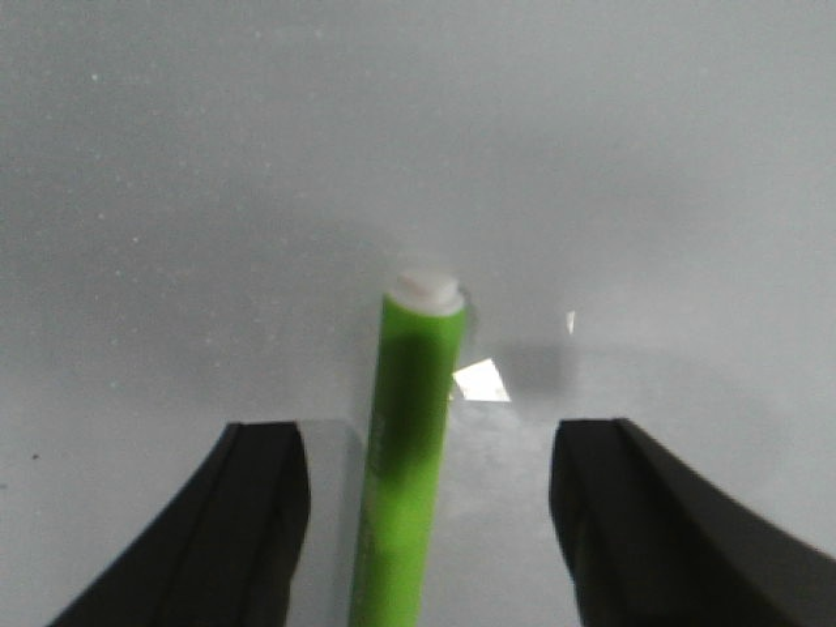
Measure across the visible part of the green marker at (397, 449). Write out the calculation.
Actual size ≈ 1.5 cm
Edge pixels: (369, 446), (440, 454)
Size in pixels = √((440 − 369)² + (454 − 446)²) = 71 px
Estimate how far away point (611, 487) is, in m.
0.092
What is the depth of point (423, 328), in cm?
11.8
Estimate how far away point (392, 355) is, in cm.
12.2
